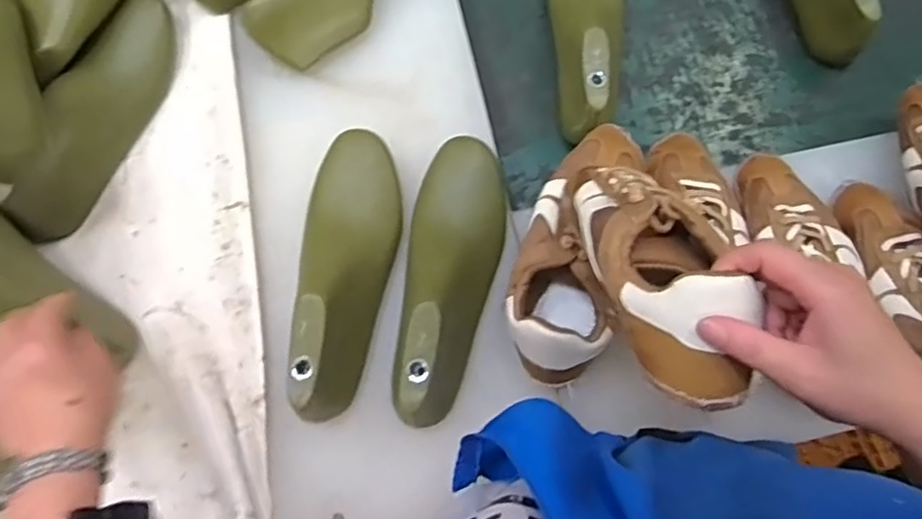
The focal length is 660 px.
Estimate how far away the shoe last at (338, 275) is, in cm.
54.7
